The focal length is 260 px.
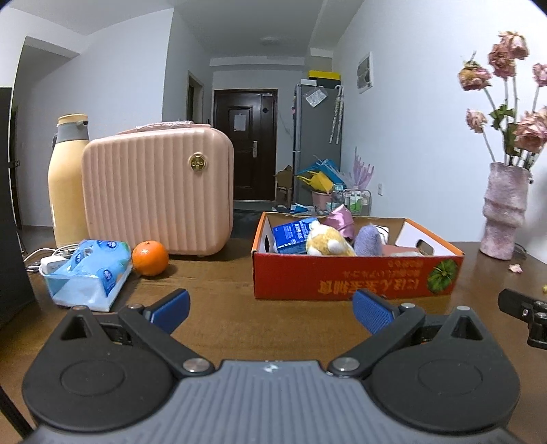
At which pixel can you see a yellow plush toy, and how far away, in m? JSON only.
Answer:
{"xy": [328, 243], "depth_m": 0.329}

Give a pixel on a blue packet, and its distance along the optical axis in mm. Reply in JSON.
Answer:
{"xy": [291, 236], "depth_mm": 397}

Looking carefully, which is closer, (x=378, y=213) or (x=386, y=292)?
(x=386, y=292)

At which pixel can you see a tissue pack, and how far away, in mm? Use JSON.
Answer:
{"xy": [89, 273], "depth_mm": 262}

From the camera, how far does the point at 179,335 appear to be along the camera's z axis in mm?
257

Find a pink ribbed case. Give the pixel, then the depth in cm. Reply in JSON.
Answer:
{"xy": [157, 191], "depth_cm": 41.0}

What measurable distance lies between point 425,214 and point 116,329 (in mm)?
1420

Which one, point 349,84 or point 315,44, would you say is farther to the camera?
point 315,44

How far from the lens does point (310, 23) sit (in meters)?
2.426

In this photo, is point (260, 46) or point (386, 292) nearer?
point (386, 292)

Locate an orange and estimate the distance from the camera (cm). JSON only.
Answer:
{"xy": [149, 253], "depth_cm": 37.2}

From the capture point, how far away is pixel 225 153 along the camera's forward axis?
0.416 metres

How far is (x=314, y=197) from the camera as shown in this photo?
108.38 inches

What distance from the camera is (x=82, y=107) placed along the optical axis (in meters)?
2.160

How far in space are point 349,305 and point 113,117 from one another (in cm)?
298.5

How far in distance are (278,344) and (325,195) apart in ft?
7.692

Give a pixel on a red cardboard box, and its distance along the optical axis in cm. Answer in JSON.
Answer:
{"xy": [356, 278], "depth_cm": 32.5}

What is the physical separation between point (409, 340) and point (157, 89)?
2.882m

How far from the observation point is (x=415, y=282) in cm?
32.7

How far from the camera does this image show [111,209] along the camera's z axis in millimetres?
414

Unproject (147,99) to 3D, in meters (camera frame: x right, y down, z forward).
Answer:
(-1.309, -1.353, 2.220)

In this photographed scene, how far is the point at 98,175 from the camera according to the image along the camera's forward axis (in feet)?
1.291

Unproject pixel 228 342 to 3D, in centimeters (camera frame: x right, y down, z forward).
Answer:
(-4.7, 12.3, 25.5)
